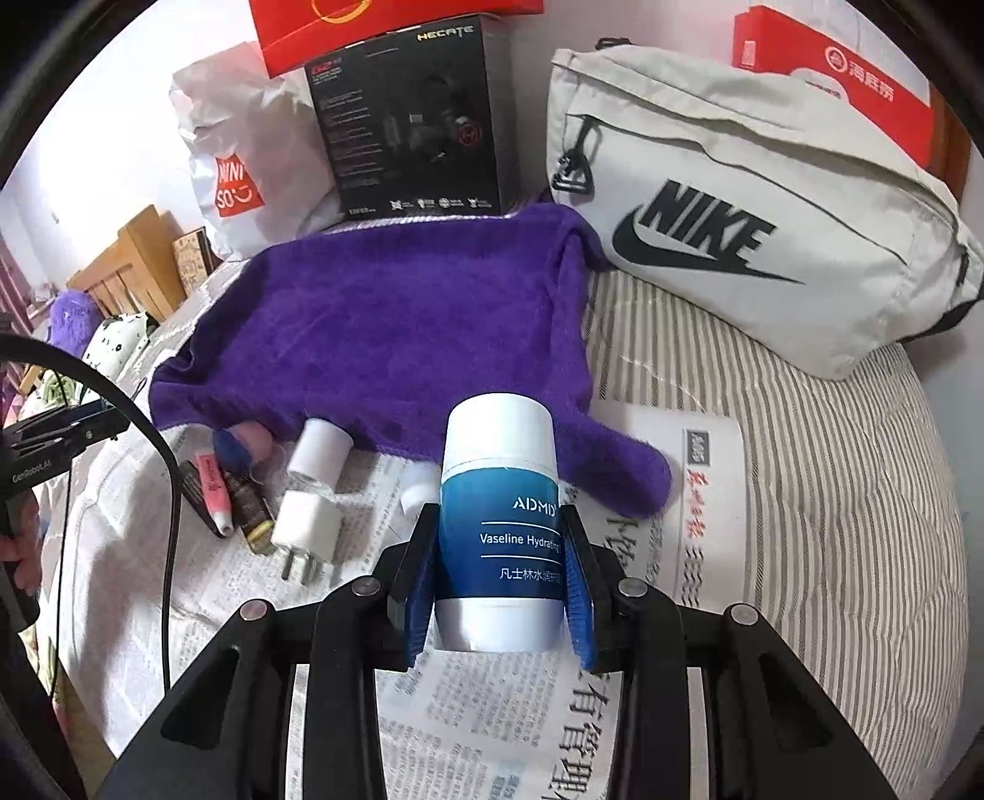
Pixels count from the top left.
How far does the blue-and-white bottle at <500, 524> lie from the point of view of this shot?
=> 8.9 centimetres
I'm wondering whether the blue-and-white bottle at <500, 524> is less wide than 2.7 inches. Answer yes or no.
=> yes
